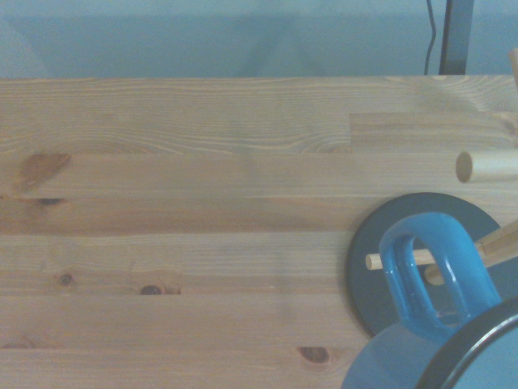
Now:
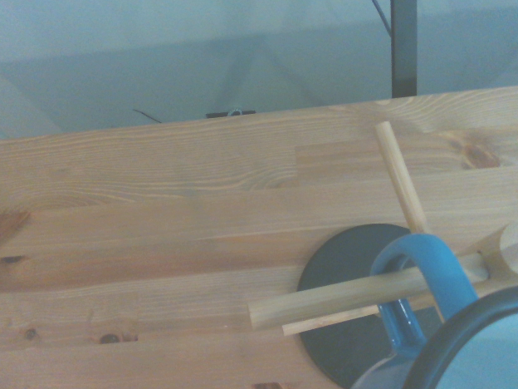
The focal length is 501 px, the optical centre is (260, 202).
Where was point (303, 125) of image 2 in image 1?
[358, 92]
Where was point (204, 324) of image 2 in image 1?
[250, 282]
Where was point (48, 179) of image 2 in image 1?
[91, 124]
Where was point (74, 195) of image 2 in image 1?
[118, 142]
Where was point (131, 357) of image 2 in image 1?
[173, 310]
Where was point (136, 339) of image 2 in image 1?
[179, 293]
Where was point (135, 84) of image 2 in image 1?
[153, 53]
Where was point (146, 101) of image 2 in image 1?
[161, 73]
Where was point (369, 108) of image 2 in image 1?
[426, 82]
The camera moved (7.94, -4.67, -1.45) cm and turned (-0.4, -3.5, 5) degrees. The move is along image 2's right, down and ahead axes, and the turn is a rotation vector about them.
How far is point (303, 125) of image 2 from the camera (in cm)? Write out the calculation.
In image 1: (358, 92)
Lens distortion: small
With the camera's turn undone = (358, 92) rotated by (0.4, 3.5, -5) degrees = (380, 77)
Parallax in x = 380 - 303 = 77 px
Pixels from centre = 380 - 260 = 120 px
Depth = (focal length * move right - pixels from centre * move ahead) / parallax = (501 * 7.94 - 120 * (-1.45)) / 77 = (3977.94 - (-174)) / 77 = 4151.94 / 77 = 53.9 cm
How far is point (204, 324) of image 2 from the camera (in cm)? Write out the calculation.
In image 1: (250, 282)
Lens distortion: small
With the camera's turn undone = (250, 282) rotated by (0.4, 3.5, -5) degrees = (287, 278)
Parallax in x = 287 - 204 = 83 px
Pixels from centre = 287 - 260 = 27 px
Depth = (focal length * move right - pixels from centre * move ahead) / parallax = (501 * 7.94 - 27 * (-1.45)) / 83 = (3977.94 - (-39.15)) / 83 = 4017.09 / 83 = 48.4 cm
